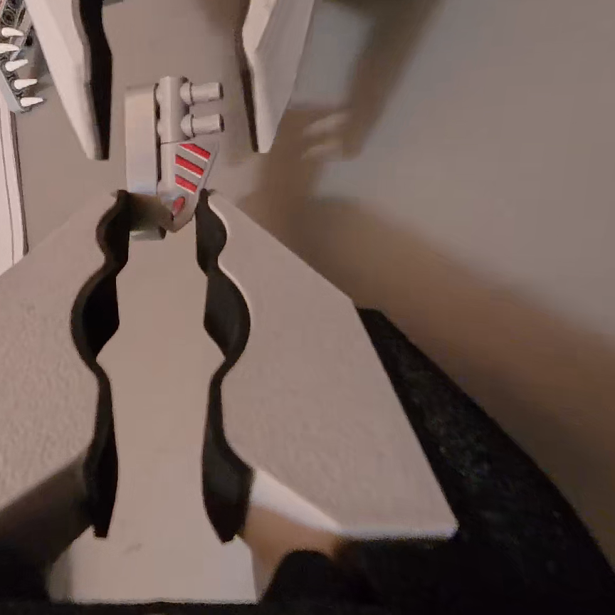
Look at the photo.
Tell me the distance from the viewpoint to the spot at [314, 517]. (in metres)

That's 0.069 m.

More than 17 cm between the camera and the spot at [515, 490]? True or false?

False.

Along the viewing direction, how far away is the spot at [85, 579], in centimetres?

18.3 cm.

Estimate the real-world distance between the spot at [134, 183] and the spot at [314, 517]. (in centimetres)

About 9.6 cm apart.

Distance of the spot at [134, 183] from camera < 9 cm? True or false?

False.

